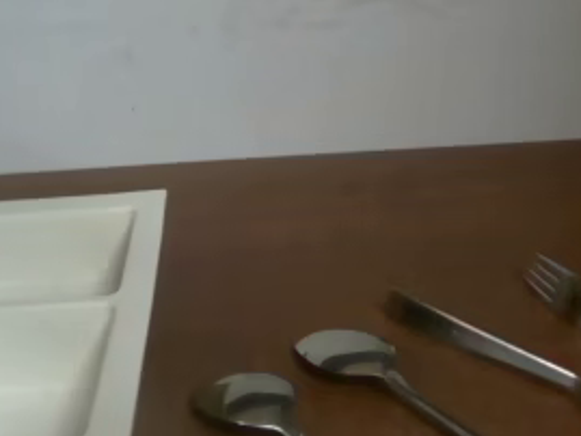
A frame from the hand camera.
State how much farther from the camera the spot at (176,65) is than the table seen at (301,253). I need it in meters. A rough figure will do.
0.10
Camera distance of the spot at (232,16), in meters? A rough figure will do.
0.57
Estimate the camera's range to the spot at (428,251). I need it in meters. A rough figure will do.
0.48
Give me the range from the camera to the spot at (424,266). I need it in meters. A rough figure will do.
0.46
